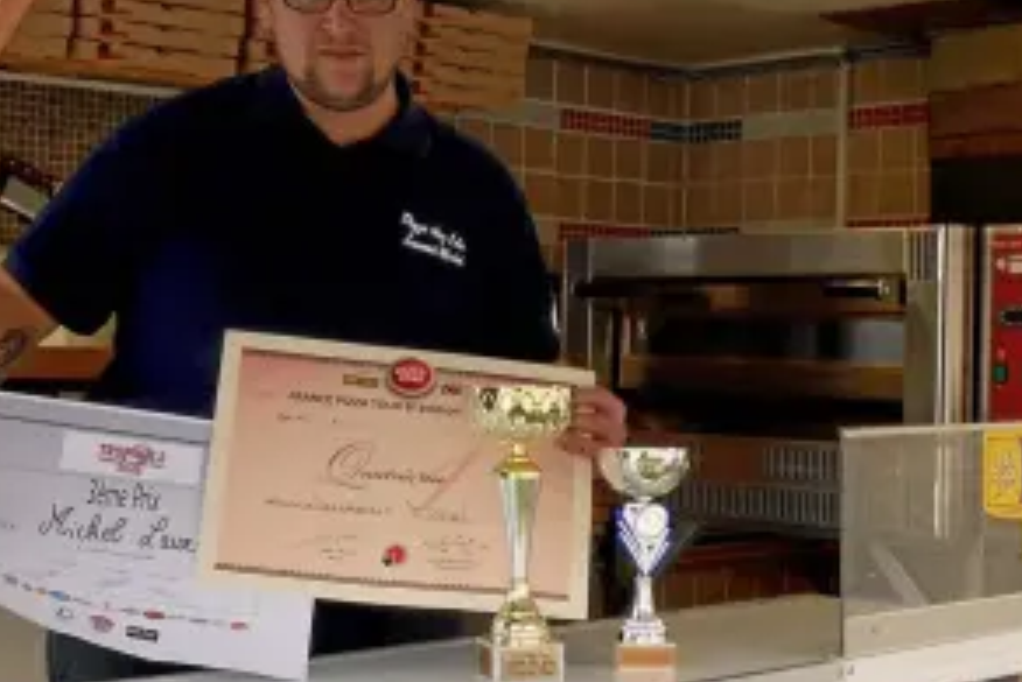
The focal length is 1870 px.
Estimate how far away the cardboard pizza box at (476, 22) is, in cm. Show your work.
Endpoints: (420, 19), (532, 24)
Real size ≈ 33.0 cm
Size in pixels = √((532 - 420)² + (24 - 19)²) = 112 px
Depth = focal length · real size / size in pixels = 1870 · 33.0 / 112 = 551.0 cm
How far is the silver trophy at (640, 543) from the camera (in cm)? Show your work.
Endpoints: (643, 444), (643, 670)
Real size ≈ 28.4 cm
Size in pixels = 670 - 444 = 226 px
Depth = focal length · real size / size in pixels = 1870 · 28.4 / 226 = 235.0 cm
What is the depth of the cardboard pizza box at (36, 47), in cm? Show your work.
Endpoints: (5, 49), (68, 53)
Real size ≈ 16.4 cm
Size in pixels = √((68 - 5)² + (53 - 49)²) = 63 px
Depth = focal length · real size / size in pixels = 1870 · 16.4 / 63 = 486.8 cm
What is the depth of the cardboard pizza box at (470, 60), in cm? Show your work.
Endpoints: (413, 57), (526, 59)
Real size ≈ 33.2 cm
Size in pixels = √((526 - 413)² + (59 - 57)²) = 113 px
Depth = focal length · real size / size in pixels = 1870 · 33.2 / 113 = 549.4 cm
